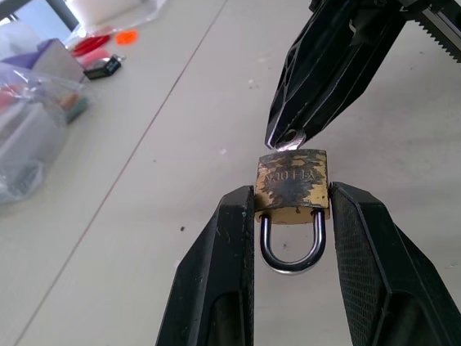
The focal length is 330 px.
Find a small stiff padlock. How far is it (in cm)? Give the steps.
Location: (291, 193)
Endpoints: (289, 151), (296, 273)
Apparent size = sqrt((296 - 289)**2 + (273 - 151)**2) = 122 px
True size ~ 3.8 cm
Depth = focal length * true size / apparent size = 330 * 3.8 / 122 = 10.3 cm
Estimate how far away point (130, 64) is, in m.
0.450
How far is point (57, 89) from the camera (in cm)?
38.7
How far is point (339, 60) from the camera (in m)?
0.120
